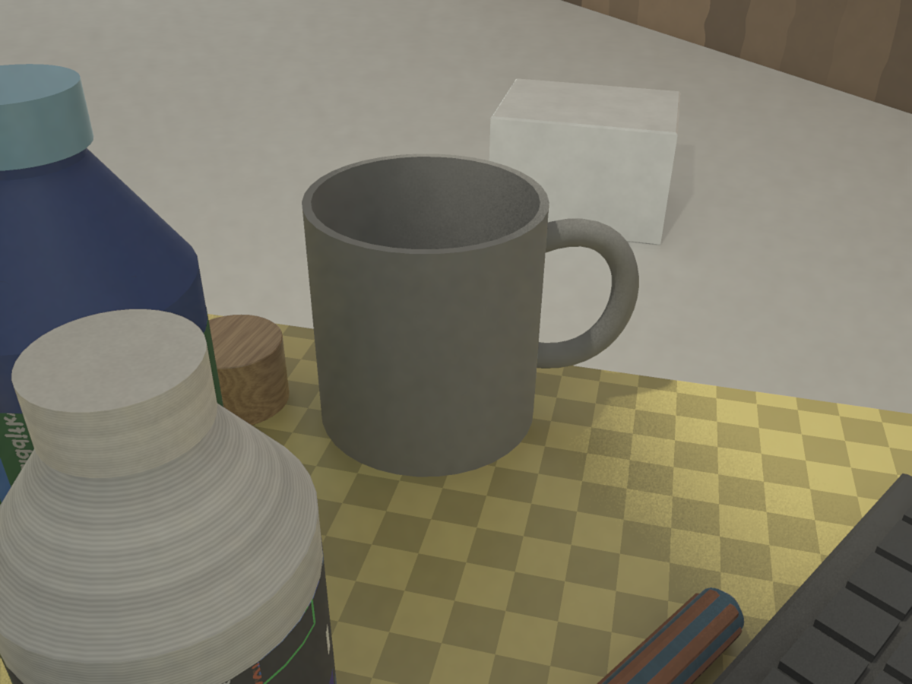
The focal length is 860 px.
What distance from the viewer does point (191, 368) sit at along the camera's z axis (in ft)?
0.450

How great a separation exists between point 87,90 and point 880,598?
9.479ft

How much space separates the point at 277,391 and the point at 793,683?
0.199 meters

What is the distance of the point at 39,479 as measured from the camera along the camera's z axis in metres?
0.140

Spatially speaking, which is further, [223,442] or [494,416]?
[494,416]

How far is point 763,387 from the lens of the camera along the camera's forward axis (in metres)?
1.386

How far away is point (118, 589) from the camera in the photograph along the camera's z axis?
5.34 inches

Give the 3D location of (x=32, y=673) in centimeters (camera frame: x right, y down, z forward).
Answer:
(-7.0, 5.5, 14.1)

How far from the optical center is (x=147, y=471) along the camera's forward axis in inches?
5.42

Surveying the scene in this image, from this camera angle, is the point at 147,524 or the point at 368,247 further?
the point at 368,247

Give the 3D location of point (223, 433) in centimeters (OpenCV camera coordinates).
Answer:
(-4.1, 1.6, 15.0)

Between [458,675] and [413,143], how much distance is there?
7.149 feet

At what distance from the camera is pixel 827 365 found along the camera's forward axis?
4.722 feet

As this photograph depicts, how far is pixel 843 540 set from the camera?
258 mm

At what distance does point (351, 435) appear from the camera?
11.83 inches

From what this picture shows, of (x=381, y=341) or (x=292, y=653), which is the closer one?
(x=292, y=653)

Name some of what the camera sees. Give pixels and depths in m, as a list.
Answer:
- bottle [153, 522]: 0.137 m
- mug [443, 315]: 0.264 m

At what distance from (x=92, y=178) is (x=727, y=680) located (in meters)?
0.192
